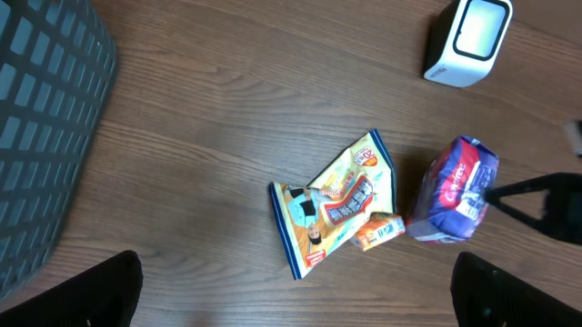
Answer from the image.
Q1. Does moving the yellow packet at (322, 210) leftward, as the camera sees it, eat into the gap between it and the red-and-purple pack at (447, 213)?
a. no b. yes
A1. a

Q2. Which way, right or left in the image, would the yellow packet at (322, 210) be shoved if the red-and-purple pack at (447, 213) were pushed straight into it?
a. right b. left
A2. b

